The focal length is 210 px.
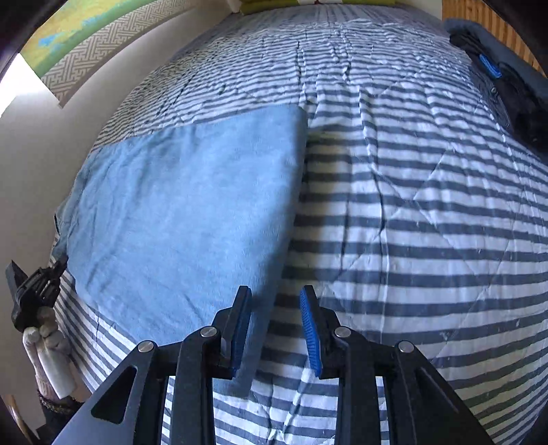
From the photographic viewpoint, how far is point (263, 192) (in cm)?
16.2

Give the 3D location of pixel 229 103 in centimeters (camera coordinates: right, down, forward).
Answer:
(-6.8, -20.2, 26.6)

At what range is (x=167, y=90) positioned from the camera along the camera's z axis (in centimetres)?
38.6

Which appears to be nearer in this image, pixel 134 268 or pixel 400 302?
pixel 400 302

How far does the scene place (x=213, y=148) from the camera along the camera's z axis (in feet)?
0.675

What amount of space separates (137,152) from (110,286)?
199 mm

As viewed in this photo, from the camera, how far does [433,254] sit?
0.133m

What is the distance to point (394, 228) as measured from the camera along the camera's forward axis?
0.149 m

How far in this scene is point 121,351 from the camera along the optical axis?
0.610 ft

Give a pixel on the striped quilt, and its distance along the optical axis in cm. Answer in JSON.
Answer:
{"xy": [428, 205], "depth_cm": 14.5}

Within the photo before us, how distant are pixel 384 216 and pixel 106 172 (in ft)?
1.412

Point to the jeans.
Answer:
(512, 96)

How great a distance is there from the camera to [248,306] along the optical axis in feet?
0.362

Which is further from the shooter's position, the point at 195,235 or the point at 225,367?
the point at 195,235

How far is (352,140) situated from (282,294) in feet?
0.524

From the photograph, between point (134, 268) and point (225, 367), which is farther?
point (134, 268)

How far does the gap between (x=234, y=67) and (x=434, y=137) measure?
38.5cm

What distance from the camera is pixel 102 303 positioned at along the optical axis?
20.9 cm

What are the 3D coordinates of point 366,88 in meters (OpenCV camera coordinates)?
(0.120, -0.196, 0.206)
